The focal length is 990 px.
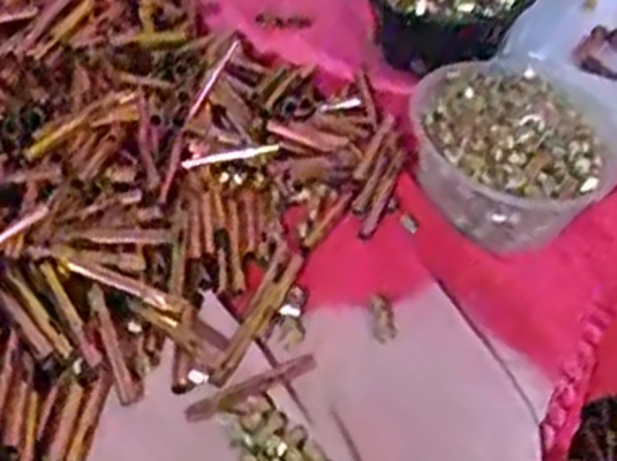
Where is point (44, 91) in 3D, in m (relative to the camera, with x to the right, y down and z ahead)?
(-0.194, -0.102, 0.730)

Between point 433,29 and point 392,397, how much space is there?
36.8 cm

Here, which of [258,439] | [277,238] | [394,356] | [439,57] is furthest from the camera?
[439,57]

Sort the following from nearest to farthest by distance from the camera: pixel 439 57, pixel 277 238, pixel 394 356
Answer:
pixel 394 356 < pixel 277 238 < pixel 439 57

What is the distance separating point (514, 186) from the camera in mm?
707

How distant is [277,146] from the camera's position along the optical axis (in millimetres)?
779

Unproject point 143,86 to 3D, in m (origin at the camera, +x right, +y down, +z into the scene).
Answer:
(-0.125, -0.109, 0.757)

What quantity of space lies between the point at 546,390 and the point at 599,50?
0.403 metres

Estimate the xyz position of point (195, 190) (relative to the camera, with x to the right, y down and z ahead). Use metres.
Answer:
(-0.085, -0.030, 0.746)

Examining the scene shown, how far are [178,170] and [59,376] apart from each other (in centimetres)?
20.0

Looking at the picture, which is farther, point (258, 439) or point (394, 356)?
point (394, 356)

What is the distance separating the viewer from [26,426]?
58.2 centimetres

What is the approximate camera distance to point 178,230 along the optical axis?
709 millimetres

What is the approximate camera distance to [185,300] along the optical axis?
0.678 m

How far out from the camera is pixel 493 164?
2.339ft

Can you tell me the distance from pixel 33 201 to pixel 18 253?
3.8 centimetres

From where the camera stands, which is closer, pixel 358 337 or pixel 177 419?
pixel 177 419

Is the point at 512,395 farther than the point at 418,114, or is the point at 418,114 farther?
the point at 418,114

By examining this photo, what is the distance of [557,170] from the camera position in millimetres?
728

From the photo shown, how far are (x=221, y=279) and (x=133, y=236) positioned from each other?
69mm

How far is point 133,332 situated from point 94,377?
0.149 feet

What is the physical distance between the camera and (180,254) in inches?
27.38

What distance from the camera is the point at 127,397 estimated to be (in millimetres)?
634
